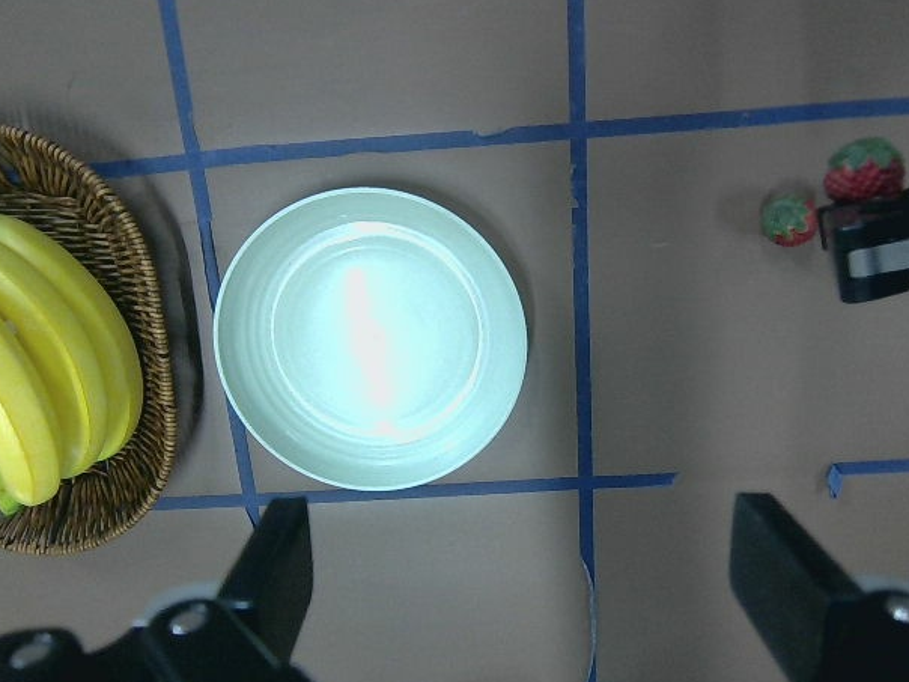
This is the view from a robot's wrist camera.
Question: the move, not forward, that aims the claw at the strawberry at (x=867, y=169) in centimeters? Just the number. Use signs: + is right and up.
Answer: [+15.2, +8.1]

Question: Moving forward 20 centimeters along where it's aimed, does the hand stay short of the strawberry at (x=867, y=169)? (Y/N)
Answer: N

